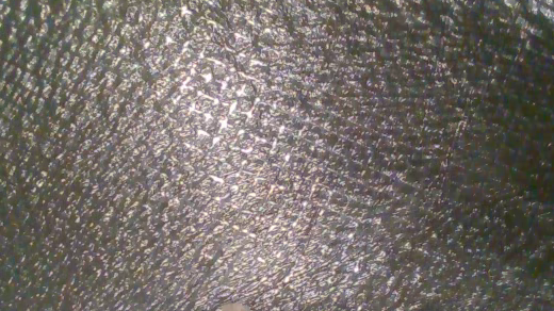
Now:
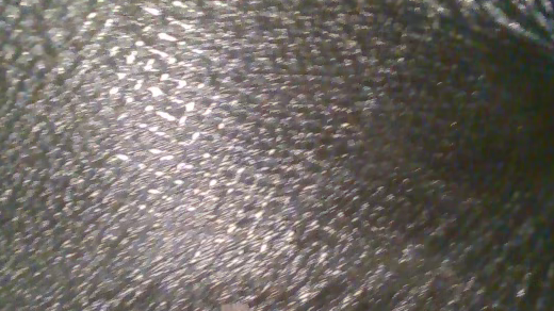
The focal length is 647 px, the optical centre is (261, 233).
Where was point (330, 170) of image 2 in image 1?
[423, 192]
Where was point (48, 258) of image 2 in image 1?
[146, 277]
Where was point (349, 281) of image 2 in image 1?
[445, 303]
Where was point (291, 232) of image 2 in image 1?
[383, 253]
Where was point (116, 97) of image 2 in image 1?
[210, 121]
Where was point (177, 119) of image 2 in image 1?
[269, 142]
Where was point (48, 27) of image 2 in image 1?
[146, 55]
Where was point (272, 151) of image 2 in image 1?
[363, 173]
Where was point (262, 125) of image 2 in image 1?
[354, 146]
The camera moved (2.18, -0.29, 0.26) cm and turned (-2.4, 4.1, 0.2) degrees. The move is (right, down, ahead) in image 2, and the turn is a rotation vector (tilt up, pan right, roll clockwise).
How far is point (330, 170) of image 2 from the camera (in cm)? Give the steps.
Match in image 1: (423, 192)
Lens distortion: small
Corrected for the turn = (423, 192) rotated by (2.4, -4.1, -0.2) degrees = (375, 165)
Disparity in x = 375 - 330 = 45 px
Pixels from centre = 375 - 261 = 114 px
Depth = (focal length * move right - pixels from centre * move ahead) / disparity = (647 * 2.18 - 114 * 0.26) / 45 = (1410.46 - 29.64) / 45 = 1380.82 / 45 = 30.7 cm
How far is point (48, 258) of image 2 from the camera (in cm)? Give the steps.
Match in image 1: (146, 277)
Lens distortion: small
Corrected for the turn = (146, 277) rotated by (2.4, -4.1, -0.2) degrees = (98, 251)
Disparity in x = 98 - 48 = 50 px
Pixels from centre = 98 - 261 = -163 px
Depth = (focal length * move right - pixels from centre * move ahead) / disparity = (647 * 2.18 - (-163) * 0.26) / 50 = (1410.46 - (-42.38)) / 50 = 1452.84 / 50 = 29.1 cm
